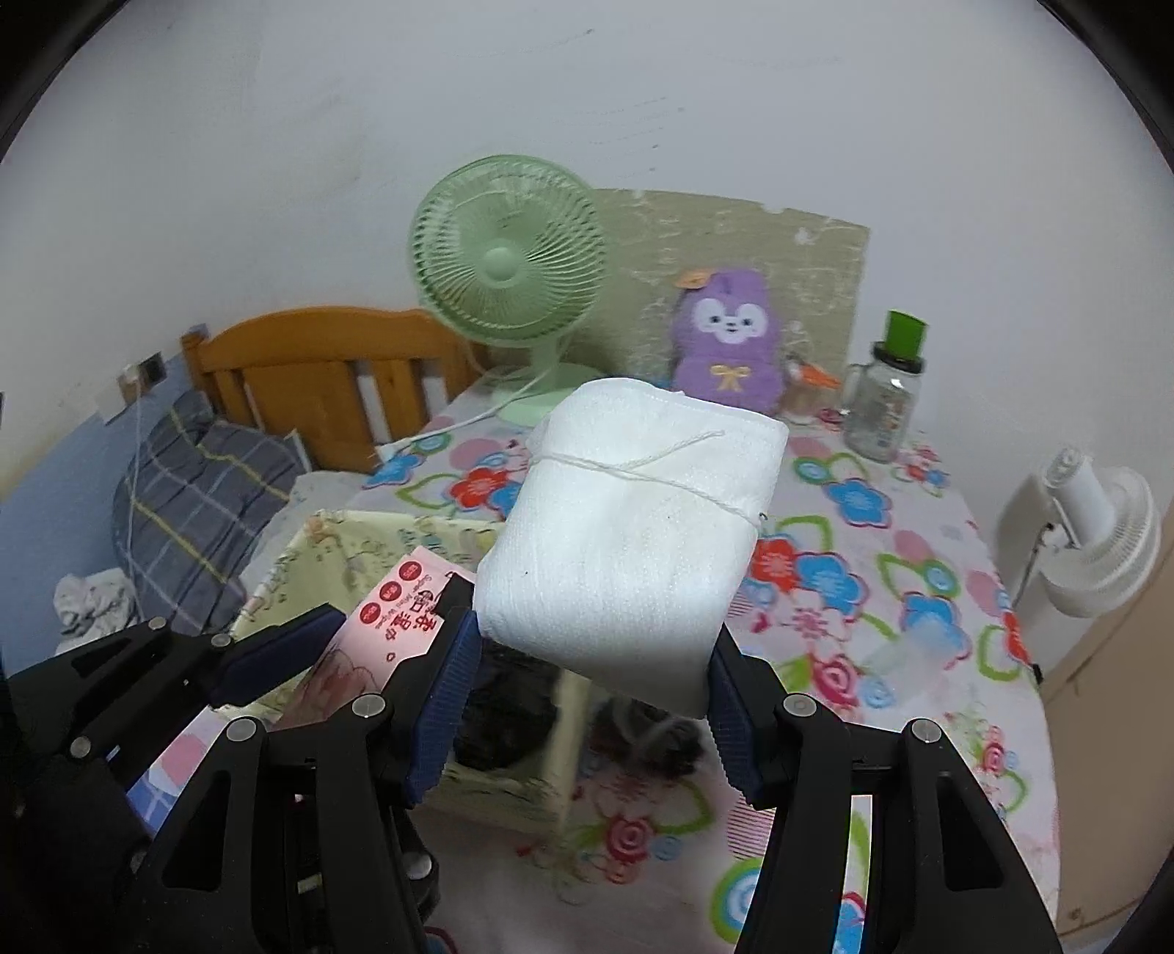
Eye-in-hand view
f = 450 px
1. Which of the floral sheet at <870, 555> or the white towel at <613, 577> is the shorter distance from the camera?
white towel
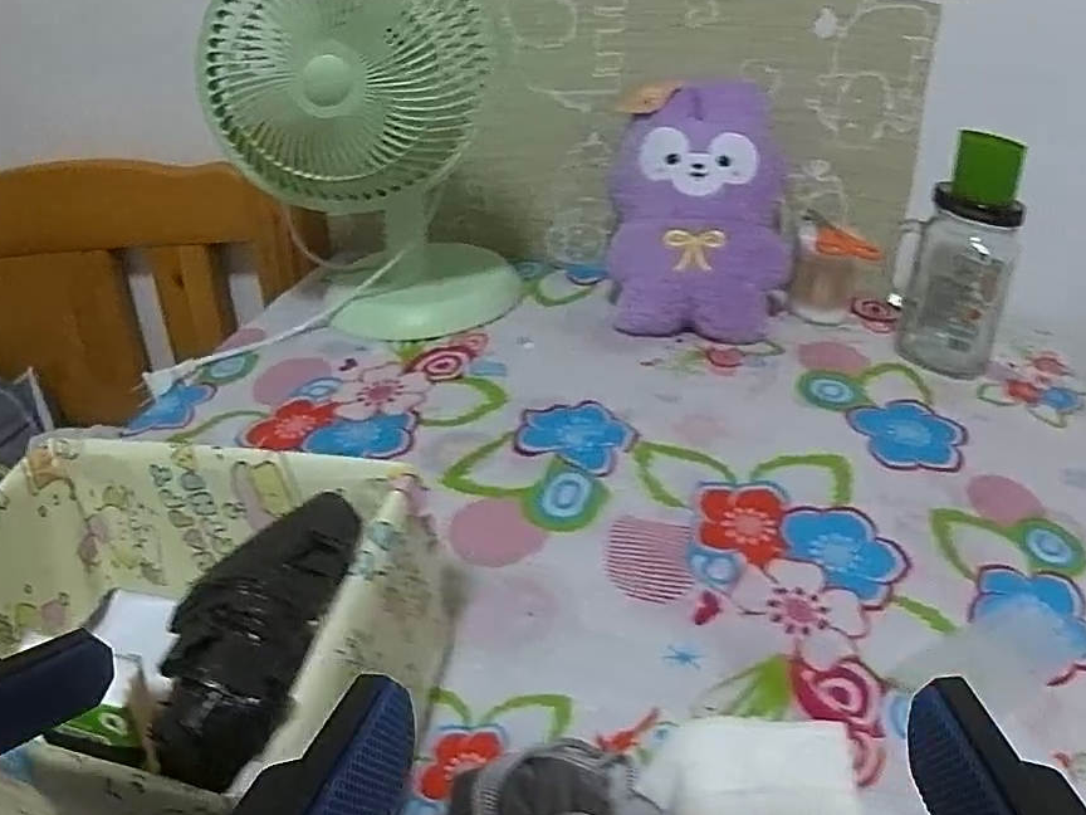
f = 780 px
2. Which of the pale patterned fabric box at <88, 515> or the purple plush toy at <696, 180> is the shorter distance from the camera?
pale patterned fabric box
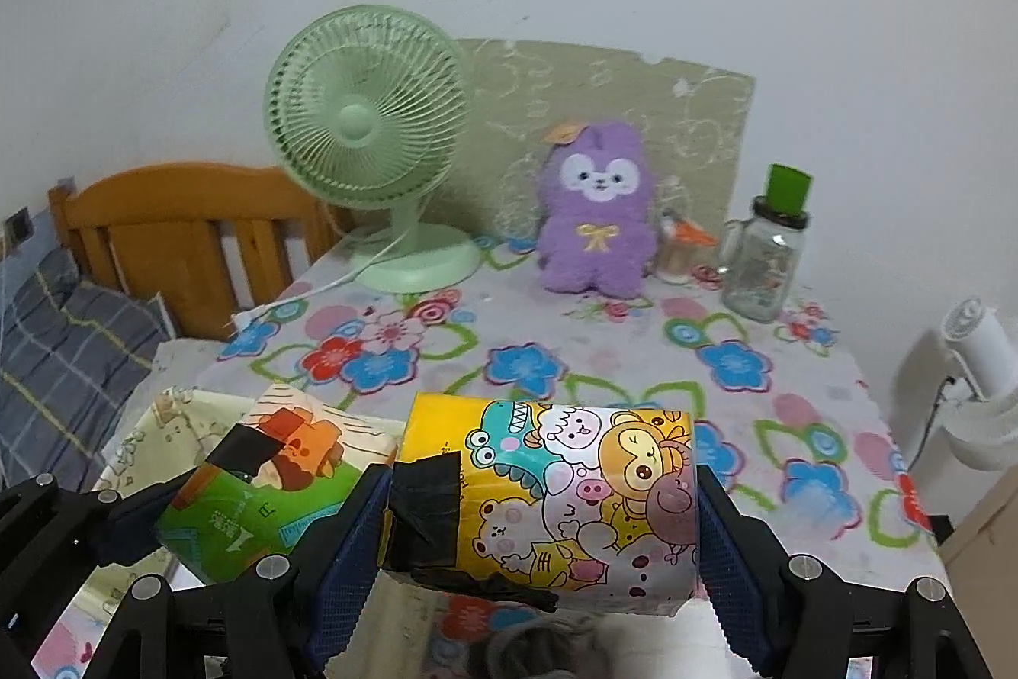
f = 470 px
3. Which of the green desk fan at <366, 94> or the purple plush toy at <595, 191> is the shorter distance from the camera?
green desk fan
